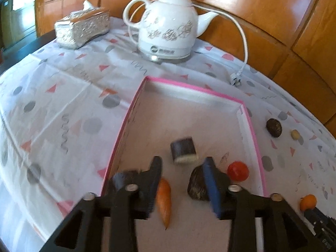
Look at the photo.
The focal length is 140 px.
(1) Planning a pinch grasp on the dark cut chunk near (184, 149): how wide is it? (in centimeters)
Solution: About 2.8 centimeters.
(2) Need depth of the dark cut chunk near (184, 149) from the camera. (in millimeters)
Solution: About 158 millimeters.
